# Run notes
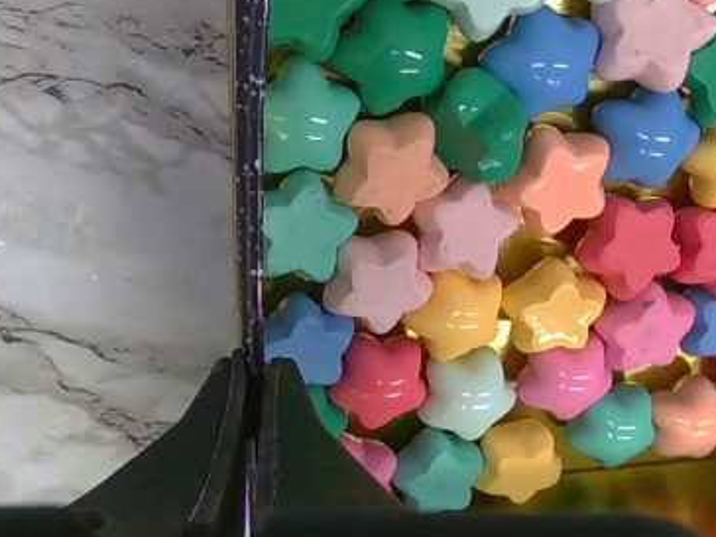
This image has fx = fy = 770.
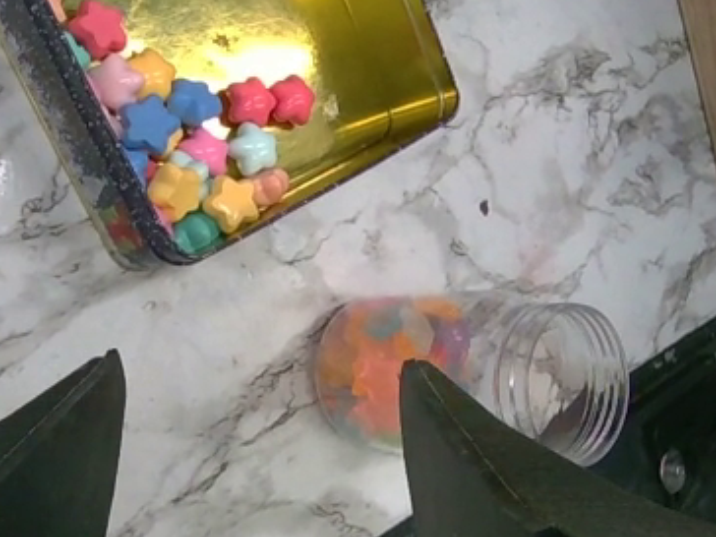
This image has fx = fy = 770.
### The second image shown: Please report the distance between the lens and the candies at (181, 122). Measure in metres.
0.326m

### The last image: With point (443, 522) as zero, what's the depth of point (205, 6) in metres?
0.236m

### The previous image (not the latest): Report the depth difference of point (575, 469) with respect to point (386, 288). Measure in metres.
0.047m

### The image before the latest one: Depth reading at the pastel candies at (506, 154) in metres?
0.156m

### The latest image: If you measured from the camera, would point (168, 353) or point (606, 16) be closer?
point (168, 353)

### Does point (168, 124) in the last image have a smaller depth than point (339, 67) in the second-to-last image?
no

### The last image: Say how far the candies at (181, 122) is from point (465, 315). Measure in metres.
0.145m

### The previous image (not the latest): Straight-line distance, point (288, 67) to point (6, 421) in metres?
0.111m

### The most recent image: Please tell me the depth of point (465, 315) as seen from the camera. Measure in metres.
0.325m

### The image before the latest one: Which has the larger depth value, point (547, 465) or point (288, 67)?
point (547, 465)

